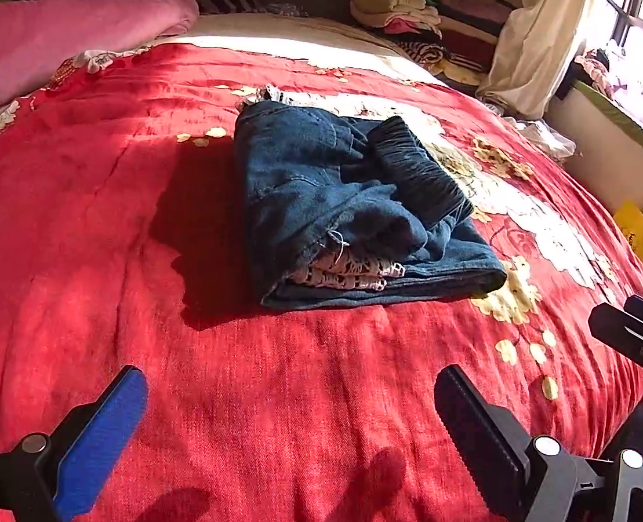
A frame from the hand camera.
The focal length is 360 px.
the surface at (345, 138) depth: 233 mm
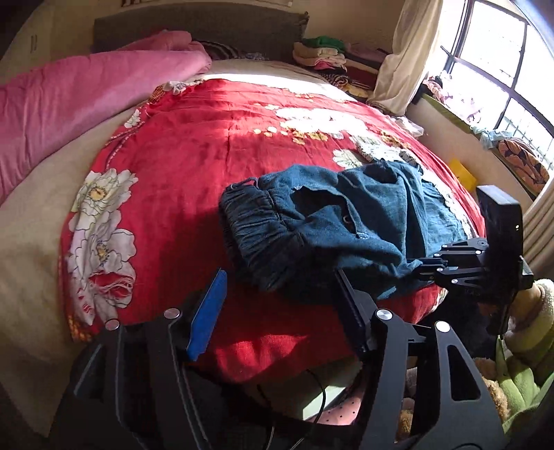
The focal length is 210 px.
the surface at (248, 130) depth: 365 mm
